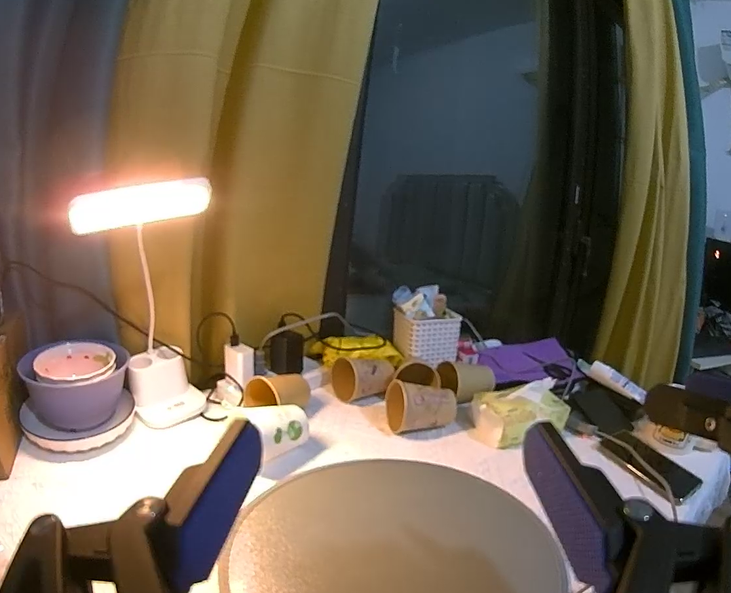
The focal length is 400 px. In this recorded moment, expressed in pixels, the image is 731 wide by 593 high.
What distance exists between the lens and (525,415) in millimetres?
488

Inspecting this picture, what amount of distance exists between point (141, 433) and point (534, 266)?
46.72 inches

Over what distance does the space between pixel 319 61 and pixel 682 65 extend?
4.221 feet

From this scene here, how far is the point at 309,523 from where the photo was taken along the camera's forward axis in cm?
33.6

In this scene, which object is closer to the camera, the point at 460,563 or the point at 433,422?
the point at 460,563

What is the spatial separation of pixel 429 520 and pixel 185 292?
430 mm

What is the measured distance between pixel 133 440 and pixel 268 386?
0.20m

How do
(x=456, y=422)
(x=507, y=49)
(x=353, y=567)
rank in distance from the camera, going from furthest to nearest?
1. (x=507, y=49)
2. (x=456, y=422)
3. (x=353, y=567)

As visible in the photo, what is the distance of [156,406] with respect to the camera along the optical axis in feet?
1.62

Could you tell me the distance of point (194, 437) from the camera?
0.46 meters

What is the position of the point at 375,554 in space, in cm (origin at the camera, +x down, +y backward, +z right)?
(22.7, -30.1, 0.6)

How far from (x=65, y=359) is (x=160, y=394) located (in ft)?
0.51

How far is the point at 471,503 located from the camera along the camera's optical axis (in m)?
0.38

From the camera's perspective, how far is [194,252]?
0.53 m

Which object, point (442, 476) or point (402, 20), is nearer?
point (442, 476)

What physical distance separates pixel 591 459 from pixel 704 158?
3.748 feet

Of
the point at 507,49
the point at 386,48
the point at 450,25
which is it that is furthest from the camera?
the point at 507,49

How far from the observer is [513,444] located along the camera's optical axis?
0.49m

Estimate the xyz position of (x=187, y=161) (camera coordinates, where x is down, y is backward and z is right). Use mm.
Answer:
(-179, -468, -233)

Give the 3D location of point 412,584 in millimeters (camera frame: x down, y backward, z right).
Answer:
(237, -267, 35)

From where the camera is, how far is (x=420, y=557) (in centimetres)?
29.8

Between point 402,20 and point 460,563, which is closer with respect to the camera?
point 460,563

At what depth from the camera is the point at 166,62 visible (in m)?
0.40
